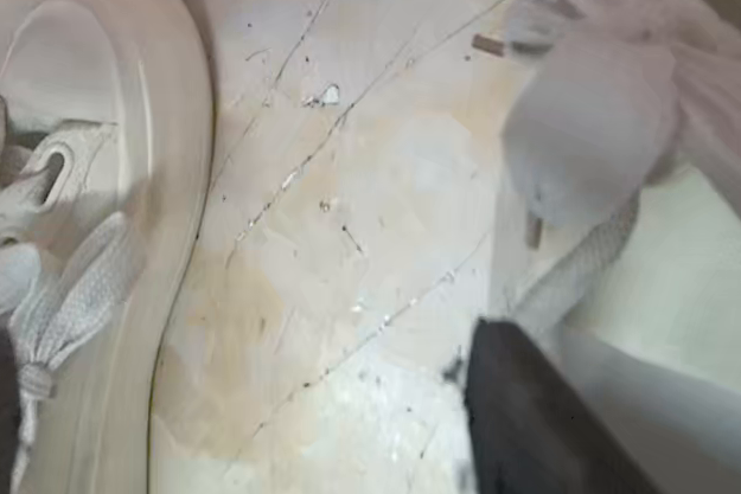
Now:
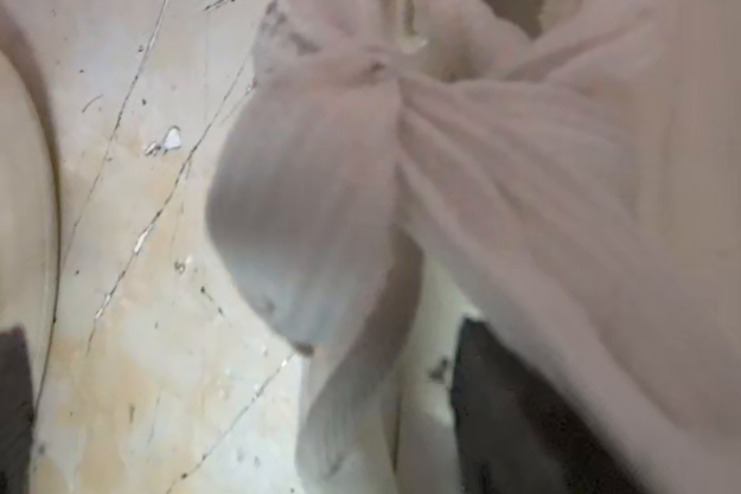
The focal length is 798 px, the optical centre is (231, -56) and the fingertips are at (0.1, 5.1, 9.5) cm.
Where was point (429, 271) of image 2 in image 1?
[653, 195]
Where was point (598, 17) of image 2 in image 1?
out of view
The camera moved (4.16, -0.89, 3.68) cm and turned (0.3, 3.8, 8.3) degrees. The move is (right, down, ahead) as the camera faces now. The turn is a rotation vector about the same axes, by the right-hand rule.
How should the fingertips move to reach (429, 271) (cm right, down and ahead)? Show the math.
In image 1: (653, 195)
Lens distortion: small
Corrected for the turn = (653, 195) rotated by (-0.3, -3.8, -8.3) degrees = (619, 133)
Disparity in x = 619 - 429 = 190 px
Pixels from centre = 619 - 231 = 388 px
Depth = (focal length × move right - pixels from centre × move ahead) / disparity = (798 × 4.16 - 388 × 3.68) / 190 = (3319.68 - 1427.84) / 190 = 1891.84 / 190 = 10.0 cm
Right of the camera ≈ 2.5 cm
Down from the camera ≈ 3.8 cm
From the fingertips = (right, down, depth) - fingertips = (2.5, 3.8, 10.0) - (0.1, 5.1, 9.5) = (2.4, -1.3, 0.5) cm
Would closing now pinch that exact spot? maybe
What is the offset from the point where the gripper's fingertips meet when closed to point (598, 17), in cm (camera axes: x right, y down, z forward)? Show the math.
In image 1: out of view, so can't triangulate
Depth ≈ 11.3 cm
Right of the camera = (x - centre x) × depth / focal length = (598 - 231) × 11.3 / 798 = 5.2 cm
Down from the camera = (y - centre y) × depth / focal length = (17 - (-56)) × 11.3 / 798 = 1.0 cm
From the fingertips = (right, down, depth) - fingertips = (5.2, 1.0, 11.3) - (0.1, 5.1, 9.5) = (5.1, -4.1, 1.8) cm
Would closing now pinch that exact spot? no
